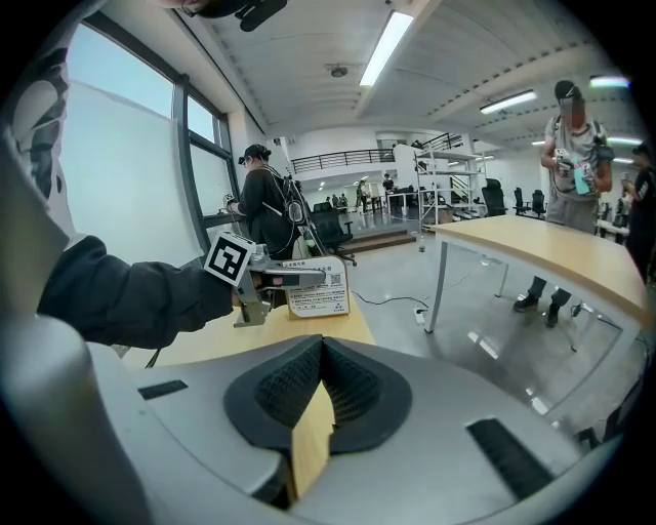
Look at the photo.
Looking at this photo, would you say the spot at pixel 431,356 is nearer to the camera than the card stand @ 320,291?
nope
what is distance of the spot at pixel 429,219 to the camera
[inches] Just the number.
128.2
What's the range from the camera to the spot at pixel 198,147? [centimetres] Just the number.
103.9
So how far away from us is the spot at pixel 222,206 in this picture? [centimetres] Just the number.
152.1
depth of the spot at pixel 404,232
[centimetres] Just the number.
307.2
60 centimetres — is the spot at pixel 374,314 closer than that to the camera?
nope
